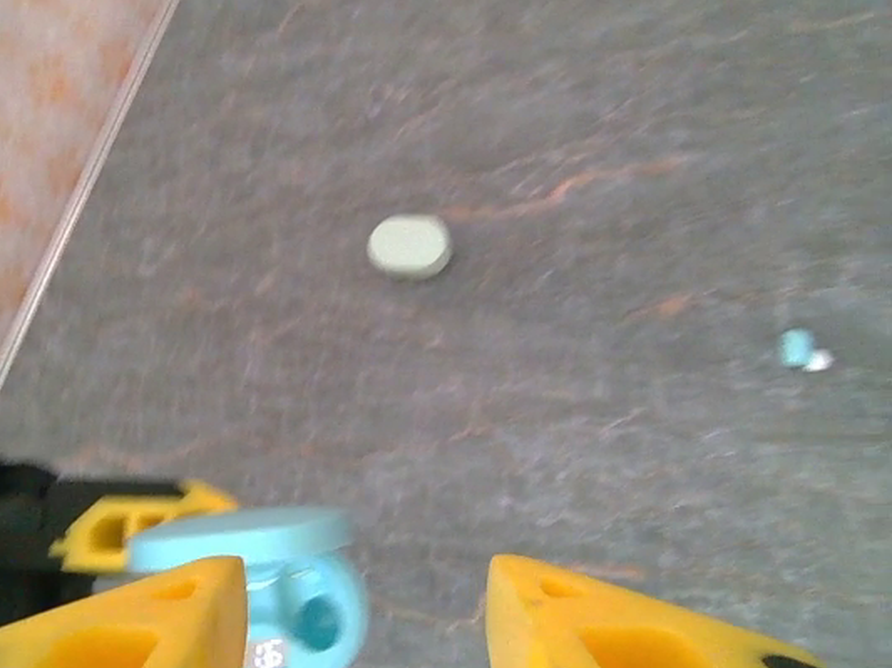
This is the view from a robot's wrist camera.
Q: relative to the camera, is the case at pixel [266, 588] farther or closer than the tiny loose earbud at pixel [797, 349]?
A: closer
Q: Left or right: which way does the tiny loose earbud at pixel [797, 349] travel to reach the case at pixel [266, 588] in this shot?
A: left
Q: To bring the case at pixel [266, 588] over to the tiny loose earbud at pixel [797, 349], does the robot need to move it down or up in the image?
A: up
